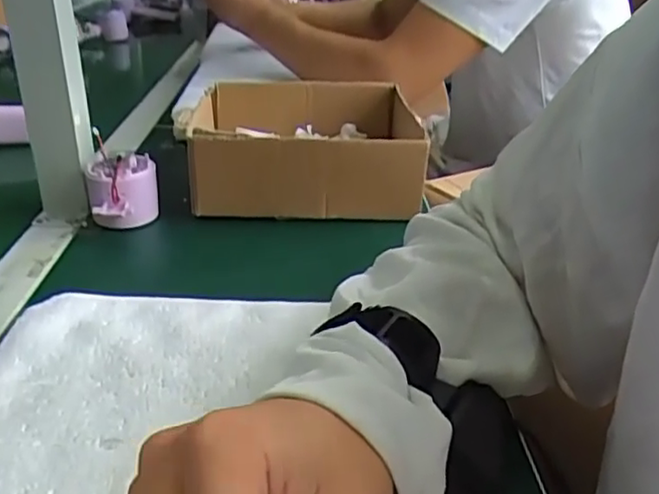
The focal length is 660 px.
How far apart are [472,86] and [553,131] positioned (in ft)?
2.266

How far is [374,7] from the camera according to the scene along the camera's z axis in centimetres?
114.4

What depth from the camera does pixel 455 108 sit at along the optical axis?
3.193ft

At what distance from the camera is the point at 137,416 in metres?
0.323

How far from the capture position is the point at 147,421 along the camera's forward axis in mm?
320

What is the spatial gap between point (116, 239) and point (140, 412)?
0.241m

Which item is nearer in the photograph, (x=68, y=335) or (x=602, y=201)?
(x=602, y=201)

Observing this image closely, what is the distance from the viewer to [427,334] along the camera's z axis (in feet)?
0.977

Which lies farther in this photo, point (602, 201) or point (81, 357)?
point (81, 357)

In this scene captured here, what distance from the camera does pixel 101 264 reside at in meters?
0.516

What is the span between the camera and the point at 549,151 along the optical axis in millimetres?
296

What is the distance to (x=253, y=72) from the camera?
3.320 ft

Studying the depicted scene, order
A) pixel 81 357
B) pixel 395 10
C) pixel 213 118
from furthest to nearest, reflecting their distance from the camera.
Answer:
pixel 395 10 → pixel 213 118 → pixel 81 357

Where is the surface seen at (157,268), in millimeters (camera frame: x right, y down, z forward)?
(-142, 17, 535)

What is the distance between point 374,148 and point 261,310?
0.187m

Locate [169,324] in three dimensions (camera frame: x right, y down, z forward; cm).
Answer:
(-9.8, 4.7, 39.8)

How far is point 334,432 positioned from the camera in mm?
219

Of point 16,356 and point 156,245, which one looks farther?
point 156,245

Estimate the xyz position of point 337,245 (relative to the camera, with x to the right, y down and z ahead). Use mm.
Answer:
(7, -1, 552)

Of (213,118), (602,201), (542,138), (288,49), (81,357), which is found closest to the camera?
(602,201)

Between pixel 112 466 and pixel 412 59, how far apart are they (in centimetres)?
59.1

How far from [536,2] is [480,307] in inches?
21.74

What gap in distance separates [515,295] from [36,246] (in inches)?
14.28
